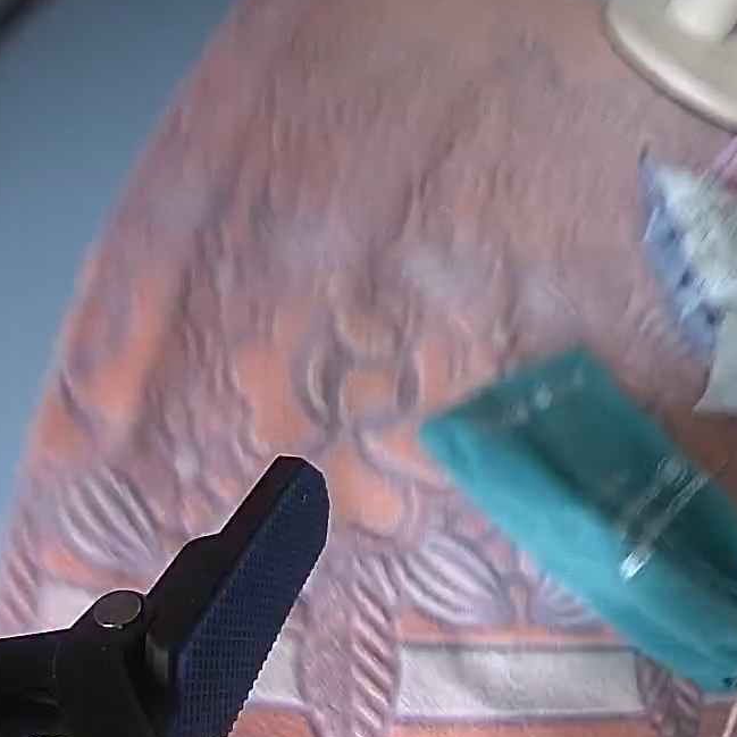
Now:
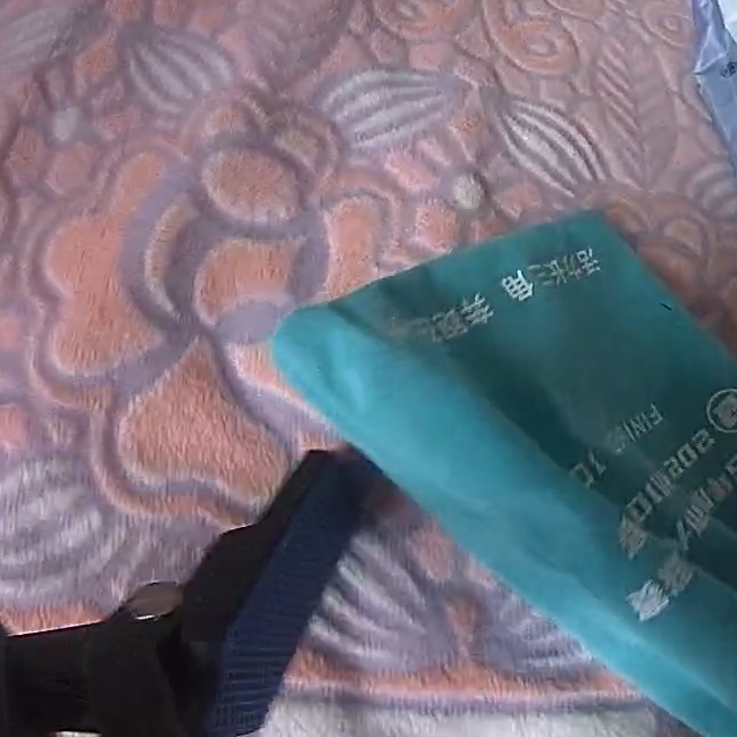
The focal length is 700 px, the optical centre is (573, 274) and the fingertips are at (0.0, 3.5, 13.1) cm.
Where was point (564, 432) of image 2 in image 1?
[577, 482]
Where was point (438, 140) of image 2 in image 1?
[481, 297]
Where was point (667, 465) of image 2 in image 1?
[635, 501]
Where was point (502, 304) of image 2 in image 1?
[535, 406]
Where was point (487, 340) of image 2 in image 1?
[532, 428]
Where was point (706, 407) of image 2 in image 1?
[656, 468]
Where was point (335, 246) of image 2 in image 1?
[423, 371]
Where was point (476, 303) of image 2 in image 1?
[520, 406]
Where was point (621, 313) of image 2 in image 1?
[601, 412]
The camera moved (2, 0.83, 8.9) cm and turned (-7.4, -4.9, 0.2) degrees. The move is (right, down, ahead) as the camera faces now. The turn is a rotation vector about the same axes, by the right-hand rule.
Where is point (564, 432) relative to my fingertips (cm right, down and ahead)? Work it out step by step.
Same point in image 1: (577, 482)
Lens distortion: small
Without the rotation = (577, 482) rotated by (7.4, 4.9, -0.2) degrees = (637, 387)
Parallax in x = 637 - 564 = 73 px
Pixels from centre = 637 - 573 = 64 px
Depth = (focal length * move right - pixels from centre * move ahead) / parallax = (700 * 2 - 64 * 8.9) / 73 = (1400 - 569.6) / 73 = 830.4 / 73 = 11.4 cm
Right of the camera = (x - centre x) * depth / focal length = (564 - 573) * 11.4 / 700 = -0.1 cm
Down from the camera = (y - centre y) * depth / focal length = (432 - 274) * 11.4 / 700 = 2.6 cm
From the fingertips = (right, down, depth) - fingertips = (-0.1, 2.6, 11.4) - (0.0, 3.5, 13.1) = (-0.1, -0.9, -1.7) cm
Between the fingers? maybe
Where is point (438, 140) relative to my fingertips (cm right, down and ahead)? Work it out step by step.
Same point in image 1: (481, 297)
Lens distortion: small
Without the rotation = (481, 297) rotated by (7.4, 4.9, -0.2) degrees = (541, 207)
Parallax in x = 541 - 438 = 103 px
Pixels from centre = 541 - 573 = -32 px
Depth = (focal length * move right - pixels from centre * move ahead) / parallax = (700 * 2 - (-32) * 8.9) / 103 = (1400 - (-284.8)) / 103 = 1684.8 / 103 = 16.4 cm
Right of the camera = (x - centre x) * depth / focal length = (438 - 573) * 16.4 / 700 = -3.2 cm
Down from the camera = (y - centre y) * depth / focal length = (140 - 274) * 16.4 / 700 = -3.1 cm
From the fingertips = (right, down, depth) - fingertips = (-3.2, -3.1, 16.4) - (0.0, 3.5, 13.1) = (-3.2, -6.6, 3.3) cm
Between the fingers? no
